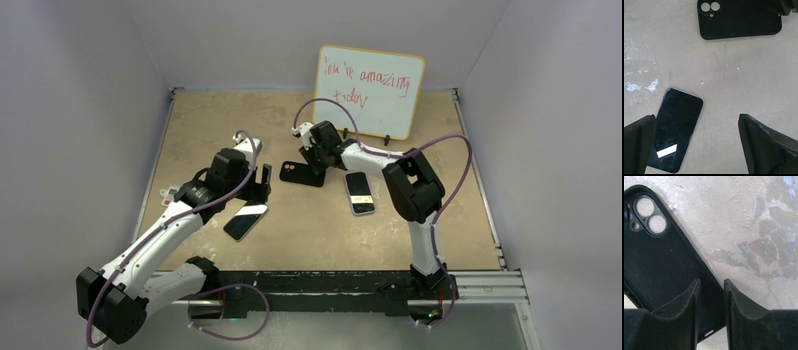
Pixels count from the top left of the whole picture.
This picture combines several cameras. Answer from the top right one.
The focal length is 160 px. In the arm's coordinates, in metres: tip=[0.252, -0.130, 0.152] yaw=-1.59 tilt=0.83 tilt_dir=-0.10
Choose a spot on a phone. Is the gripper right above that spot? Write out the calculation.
Phone: pixel (676, 128)
Where the gripper would land: (694, 104)
Error right in the picture ≈ -0.031 m
Error up in the picture ≈ -0.042 m
Picture right, in the arm's axes = (cos(yaw), sin(yaw)) = (cos(-1.59), sin(-1.59)) = (-0.019, -1.000)
Picture up, in the arm's axes = (-sin(yaw), cos(yaw)) = (1.000, -0.019)
Move = error right · picture right + error up · picture up = -0.031 · (-0.019, -1.000) + (-0.042) · (1.000, -0.019) = (-0.041, 0.032) m
Target = tip + move = (0.252, -0.130) + (-0.041, 0.032) = (0.211, -0.098) m
Length of the move = √((-0.041)² + 0.032²) = 0.052 m
Lined up (within 0.02 m)? 0.052 ≥ 0.02, so no
